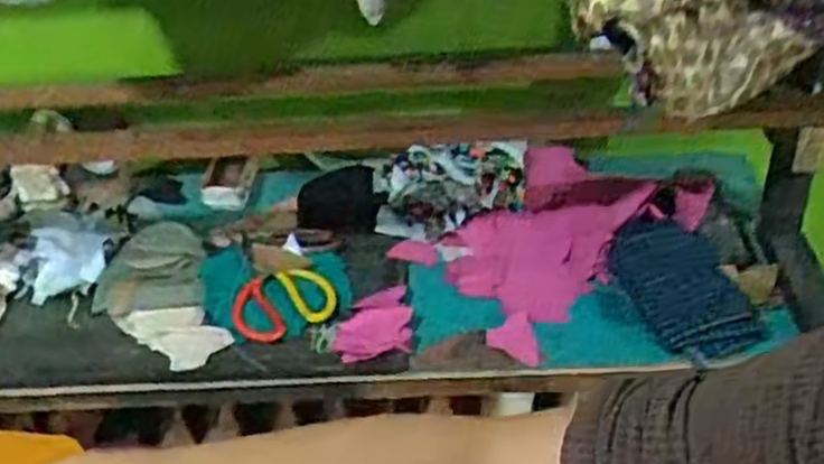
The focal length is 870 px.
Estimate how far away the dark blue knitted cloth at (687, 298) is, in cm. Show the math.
Edges: (635, 218), (727, 355)
Physical size ≈ 20.2 cm
Apparent size = √((727 − 635)² + (355 − 218)²) = 165 px
Distance = focal length × physical size / apparent size = 870 × 20.2 / 165 = 106.5 cm
